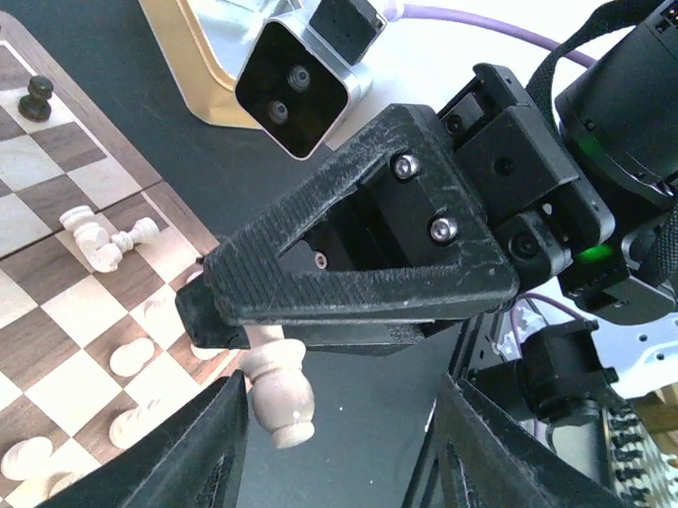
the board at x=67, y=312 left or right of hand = Left
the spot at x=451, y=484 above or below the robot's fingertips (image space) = Below
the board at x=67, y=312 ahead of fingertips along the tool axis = 10.5 cm
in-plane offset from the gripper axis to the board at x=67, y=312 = 14.4 cm left, 4.7 cm down
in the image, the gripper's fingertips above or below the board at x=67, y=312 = Below
